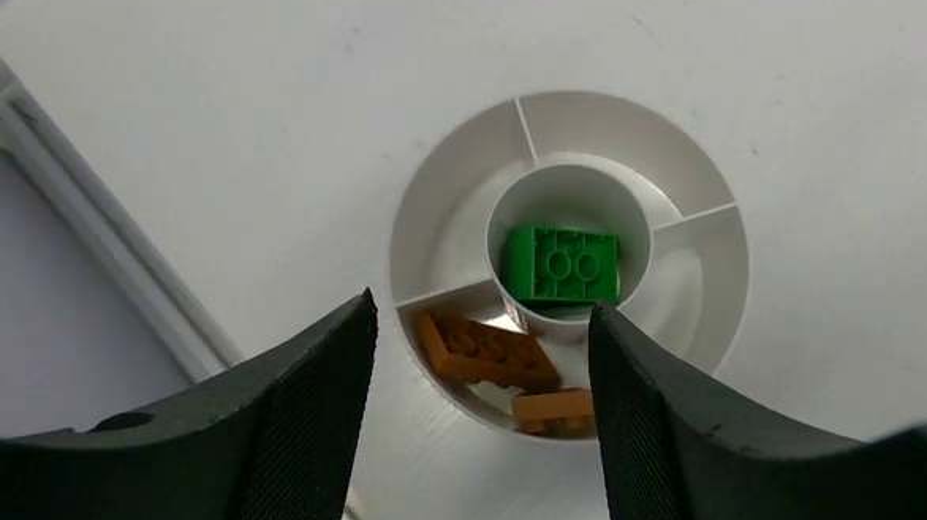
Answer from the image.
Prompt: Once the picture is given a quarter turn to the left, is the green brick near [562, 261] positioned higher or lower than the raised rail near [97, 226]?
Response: higher

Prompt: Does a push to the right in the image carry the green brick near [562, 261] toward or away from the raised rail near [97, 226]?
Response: away from

